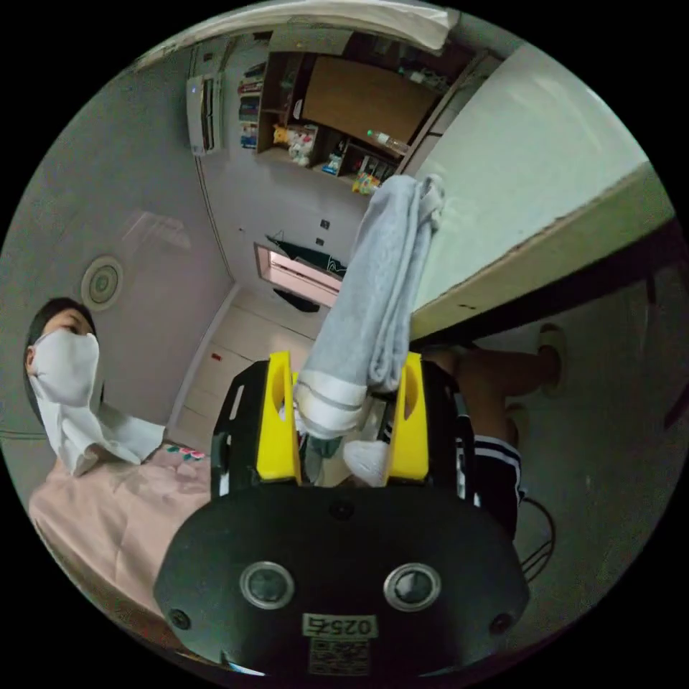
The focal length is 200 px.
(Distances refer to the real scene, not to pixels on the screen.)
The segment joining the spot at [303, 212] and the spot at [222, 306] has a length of 287.2 cm.
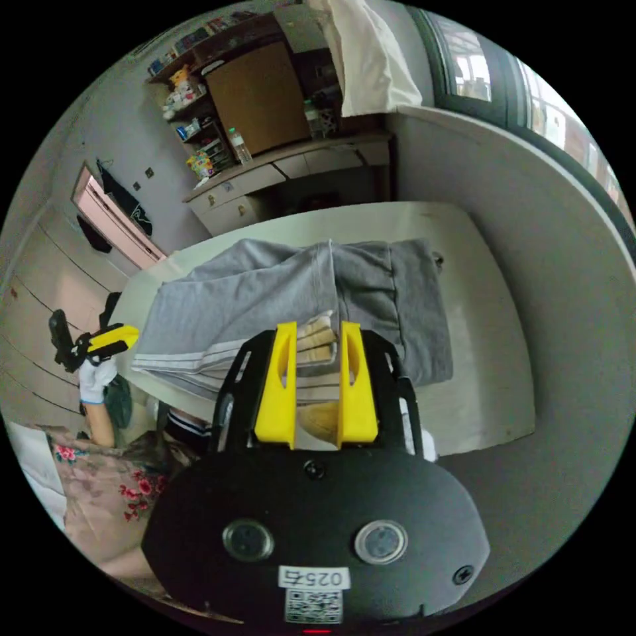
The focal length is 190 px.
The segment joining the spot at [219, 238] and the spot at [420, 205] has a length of 49.0 cm.
